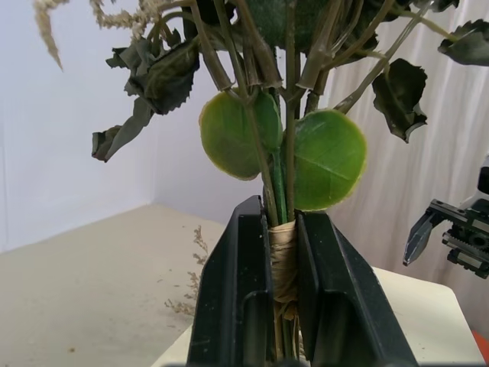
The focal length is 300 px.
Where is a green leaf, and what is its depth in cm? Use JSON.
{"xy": [330, 141], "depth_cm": 8.2}
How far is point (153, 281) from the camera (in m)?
0.519
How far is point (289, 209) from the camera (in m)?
0.084
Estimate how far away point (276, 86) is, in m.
0.082
